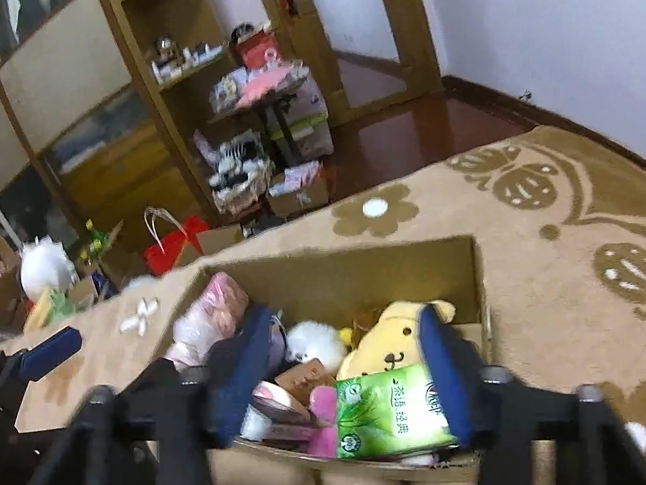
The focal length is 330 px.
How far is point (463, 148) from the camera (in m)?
1.45
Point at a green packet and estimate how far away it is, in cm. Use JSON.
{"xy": [389, 414], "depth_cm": 16.1}
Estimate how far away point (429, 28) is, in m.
1.81
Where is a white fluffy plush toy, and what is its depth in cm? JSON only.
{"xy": [308, 340], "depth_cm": 27.0}
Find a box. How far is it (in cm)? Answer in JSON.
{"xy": [311, 197], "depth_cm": 131.7}
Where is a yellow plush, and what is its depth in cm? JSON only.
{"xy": [389, 345], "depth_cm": 23.4}
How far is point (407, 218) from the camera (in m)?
0.42
